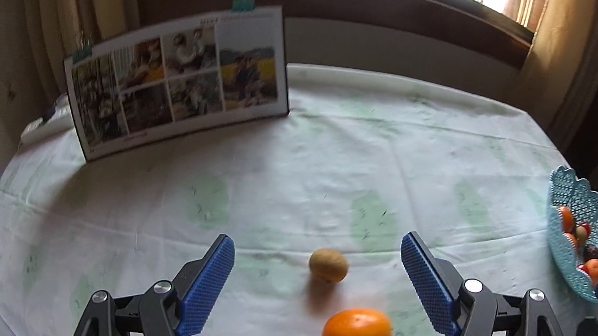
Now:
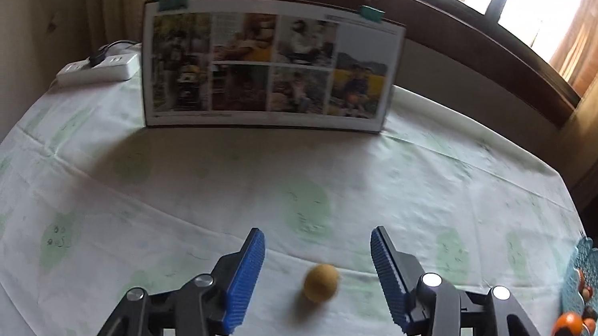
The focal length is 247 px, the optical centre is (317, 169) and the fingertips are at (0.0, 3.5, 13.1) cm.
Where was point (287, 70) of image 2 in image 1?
[179, 81]
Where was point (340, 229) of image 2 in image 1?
[236, 212]
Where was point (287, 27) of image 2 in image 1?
[170, 43]
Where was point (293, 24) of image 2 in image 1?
[174, 39]
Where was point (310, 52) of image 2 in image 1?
[195, 58]
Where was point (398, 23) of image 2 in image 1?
[273, 5]
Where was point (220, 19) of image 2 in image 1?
[117, 55]
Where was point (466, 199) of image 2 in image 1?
[392, 156]
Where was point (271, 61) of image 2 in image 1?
[164, 77]
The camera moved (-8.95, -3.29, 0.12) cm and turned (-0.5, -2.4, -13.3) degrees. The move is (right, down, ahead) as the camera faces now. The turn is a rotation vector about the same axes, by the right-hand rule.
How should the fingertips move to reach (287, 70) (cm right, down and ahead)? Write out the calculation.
In image 1: (179, 81)
Lens distortion: too large to triangulate
Depth ≈ 24.4 cm
Right of the camera ≈ -3.2 cm
Down from the camera ≈ -10.5 cm
Offset = (right, down, depth) - fingertips = (-3.2, -10.5, 24.4) - (0.0, 3.5, 13.1) = (-3.2, -14.0, 11.3) cm
Between the fingers? no
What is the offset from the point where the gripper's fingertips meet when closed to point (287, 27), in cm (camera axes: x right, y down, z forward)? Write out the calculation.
In image 1: (170, 43)
Lens distortion: too large to triangulate
Depth ≈ 21.9 cm
Right of the camera ≈ -3.0 cm
Down from the camera ≈ -14.5 cm
Offset = (right, down, depth) - fingertips = (-3.0, -14.5, 21.9) - (0.0, 3.5, 13.1) = (-3.0, -18.0, 8.8) cm
Between the fingers? no
